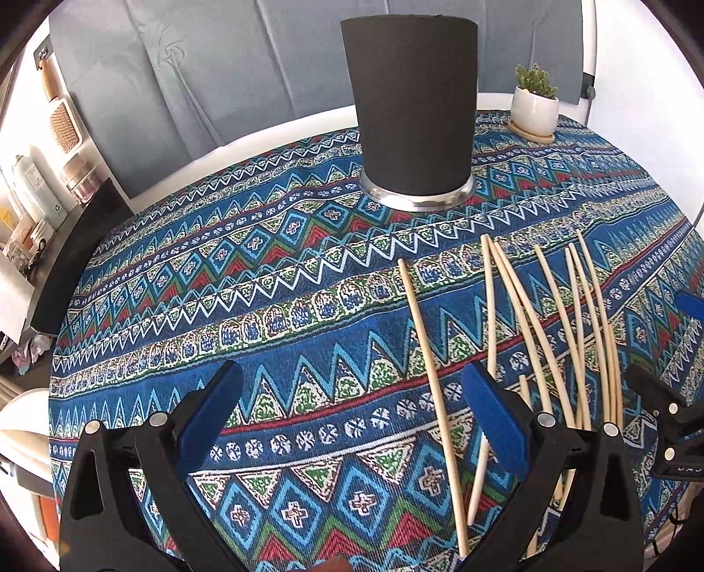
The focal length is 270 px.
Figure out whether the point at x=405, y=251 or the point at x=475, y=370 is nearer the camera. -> the point at x=475, y=370
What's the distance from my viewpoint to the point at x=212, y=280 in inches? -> 8.4 inches
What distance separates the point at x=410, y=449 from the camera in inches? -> 4.7 inches
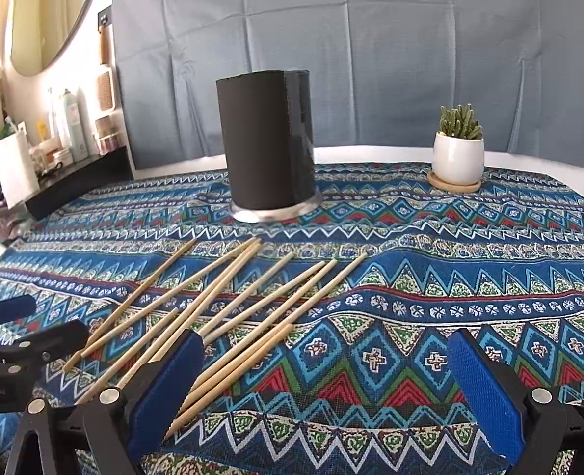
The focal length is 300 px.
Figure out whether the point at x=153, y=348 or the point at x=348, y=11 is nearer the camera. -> the point at x=153, y=348
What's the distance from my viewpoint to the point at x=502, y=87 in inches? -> 17.6 inches
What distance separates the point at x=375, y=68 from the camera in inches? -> 19.8 inches
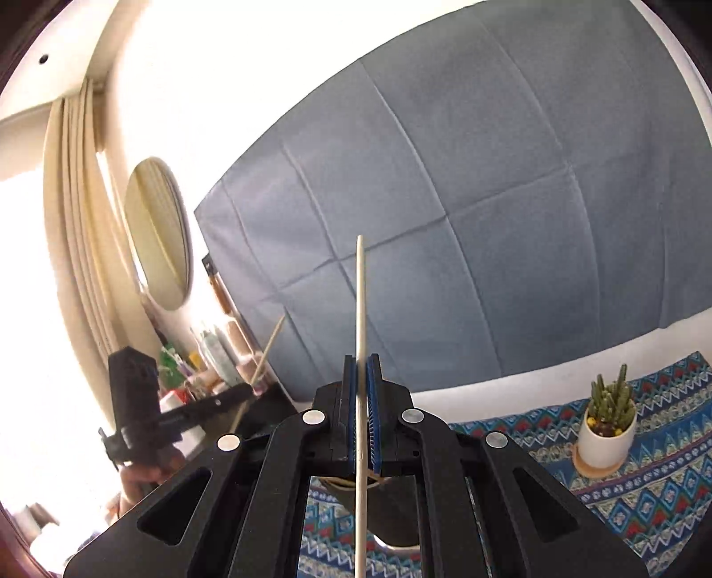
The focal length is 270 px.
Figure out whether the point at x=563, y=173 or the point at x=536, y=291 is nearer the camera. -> the point at x=563, y=173
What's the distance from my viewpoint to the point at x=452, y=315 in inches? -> 16.9 inches
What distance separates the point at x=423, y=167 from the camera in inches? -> 14.3 inches
